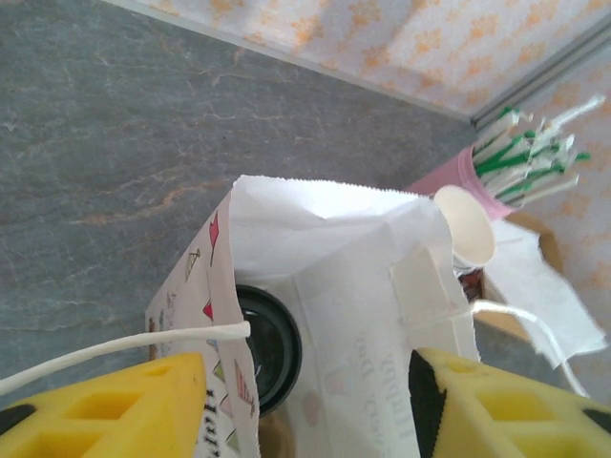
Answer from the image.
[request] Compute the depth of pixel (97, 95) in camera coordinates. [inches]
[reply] About 16.8 in
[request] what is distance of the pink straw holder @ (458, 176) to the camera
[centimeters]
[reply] About 47.6 cm
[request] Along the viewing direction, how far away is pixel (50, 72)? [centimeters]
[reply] About 41.1 cm
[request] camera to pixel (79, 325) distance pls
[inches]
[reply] About 13.2 in
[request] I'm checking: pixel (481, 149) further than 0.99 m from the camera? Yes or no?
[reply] No
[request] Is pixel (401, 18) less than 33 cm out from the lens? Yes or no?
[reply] No
